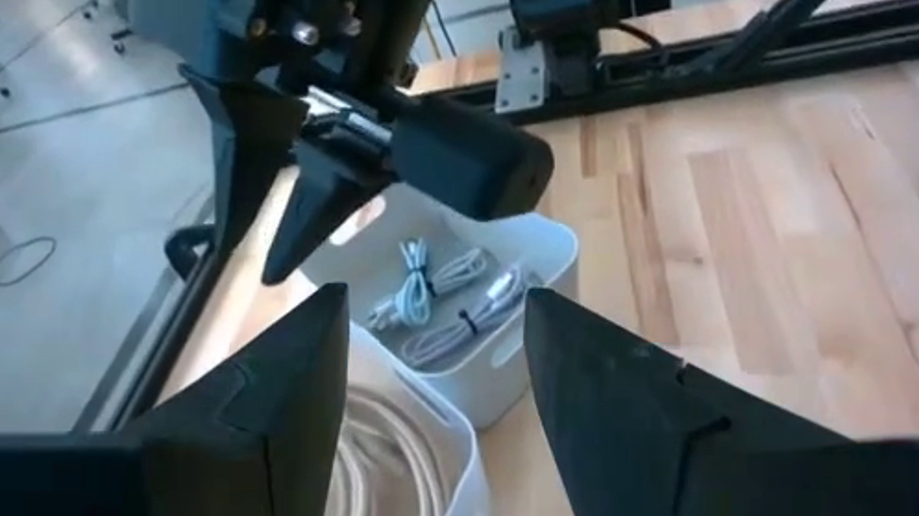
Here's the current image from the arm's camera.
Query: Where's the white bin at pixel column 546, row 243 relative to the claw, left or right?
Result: Pretty sure it's right.
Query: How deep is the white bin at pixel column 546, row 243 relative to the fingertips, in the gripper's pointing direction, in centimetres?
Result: That'd be 28.6 centimetres.
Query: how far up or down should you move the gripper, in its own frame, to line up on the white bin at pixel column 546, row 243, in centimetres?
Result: Move 11.0 centimetres down.
